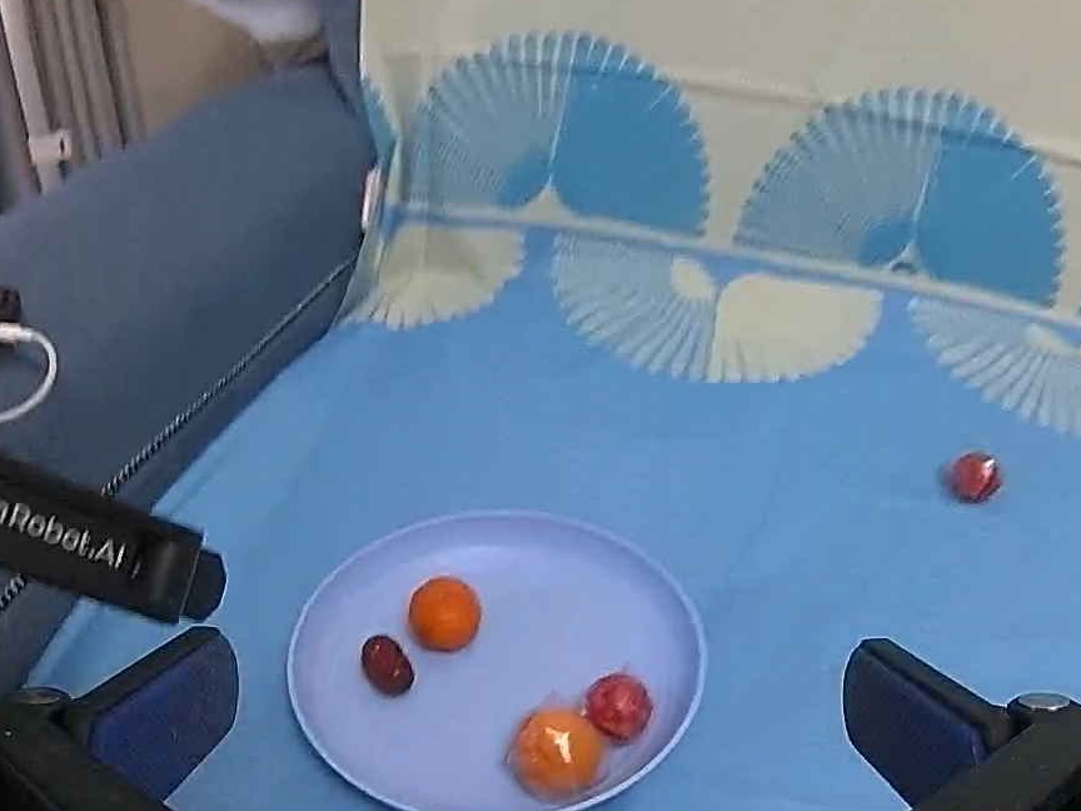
Do you know how wide the orange at (559, 754) is? Measure in centimeters.
roughly 3.9 centimeters
Could you work out the distance between the red fruit at (614, 703) and the dark red date at (385, 668)? Measure in centimeters.
roughly 11.2 centimeters
depth from camera for the red fruit at (614, 703)
Measure in centimeters.
roughly 40.8 centimeters
